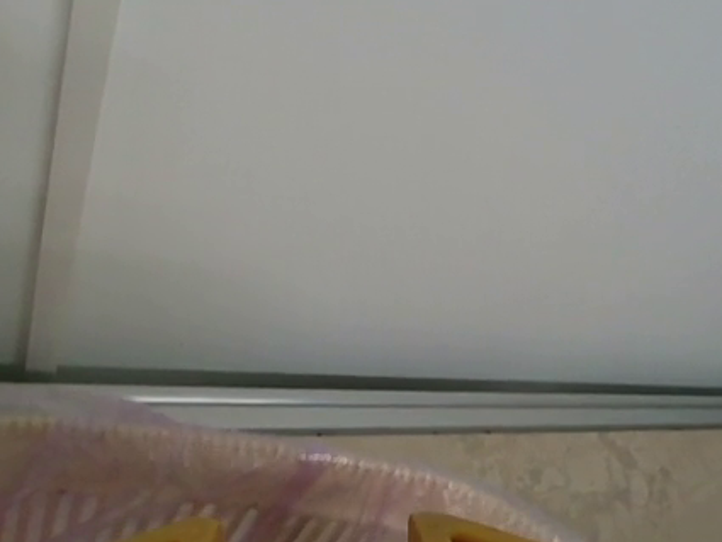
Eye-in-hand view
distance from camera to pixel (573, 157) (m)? 0.535 meters
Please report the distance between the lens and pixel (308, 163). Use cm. 46.7 centimeters
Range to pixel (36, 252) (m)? 0.454 meters
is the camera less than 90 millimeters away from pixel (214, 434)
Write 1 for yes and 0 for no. 0
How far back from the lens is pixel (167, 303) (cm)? 52.5 centimeters
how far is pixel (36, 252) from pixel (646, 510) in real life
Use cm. 58.0 centimeters
